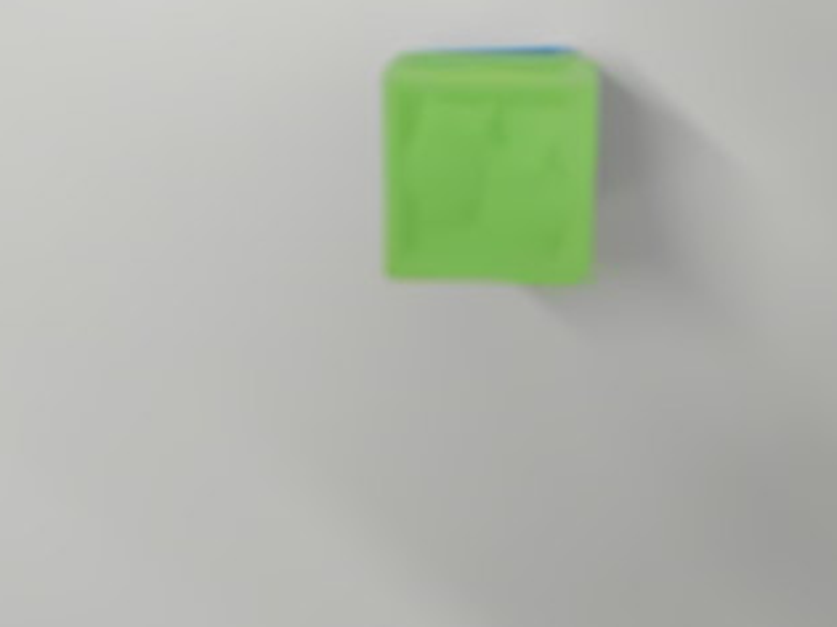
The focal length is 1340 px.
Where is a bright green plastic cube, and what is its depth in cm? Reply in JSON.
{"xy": [487, 128], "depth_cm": 34.1}
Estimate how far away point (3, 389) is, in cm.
46.6
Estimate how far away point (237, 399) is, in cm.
46.8
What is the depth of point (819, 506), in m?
0.480
